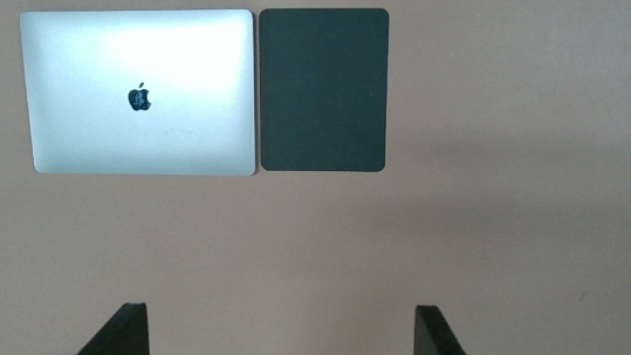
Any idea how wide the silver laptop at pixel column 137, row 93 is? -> It measures about 21.2 cm.
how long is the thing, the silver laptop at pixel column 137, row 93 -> Maybe 30.5 cm.
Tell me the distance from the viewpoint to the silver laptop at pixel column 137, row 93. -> 59.3 cm.
